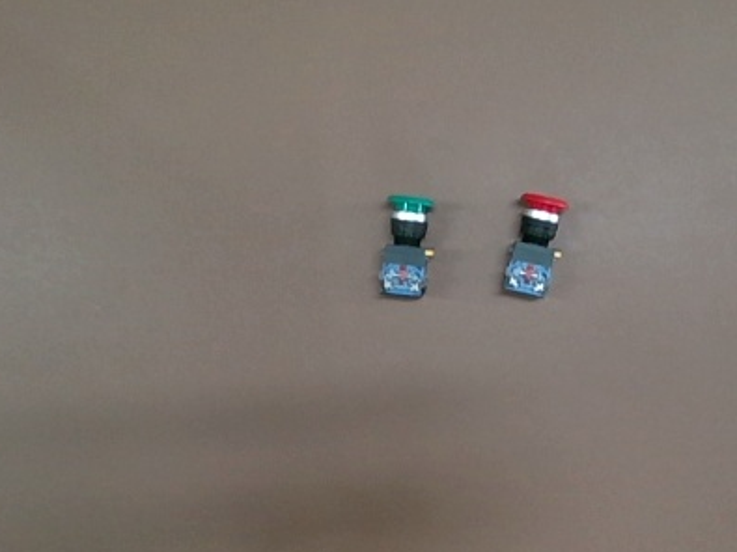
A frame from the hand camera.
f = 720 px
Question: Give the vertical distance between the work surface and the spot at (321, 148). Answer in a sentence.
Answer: Its height is 0.0 centimetres.

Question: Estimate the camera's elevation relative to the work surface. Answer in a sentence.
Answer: It's 60.1 centimetres up.

